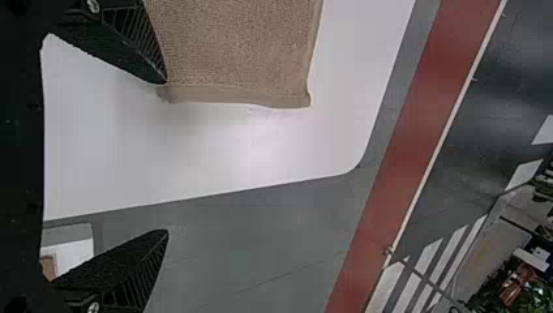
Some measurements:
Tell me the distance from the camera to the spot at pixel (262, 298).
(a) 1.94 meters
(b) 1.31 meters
(a) 1.94 meters
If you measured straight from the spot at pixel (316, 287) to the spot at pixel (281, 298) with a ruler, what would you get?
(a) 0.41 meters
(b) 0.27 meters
(a) 0.41 meters
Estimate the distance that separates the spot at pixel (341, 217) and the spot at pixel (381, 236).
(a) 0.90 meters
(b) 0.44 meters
(a) 0.90 meters
